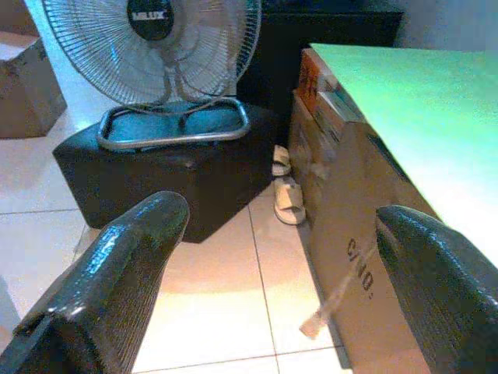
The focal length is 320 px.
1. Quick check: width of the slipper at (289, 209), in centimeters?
8.8 cm
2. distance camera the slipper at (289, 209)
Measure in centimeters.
101.9 cm
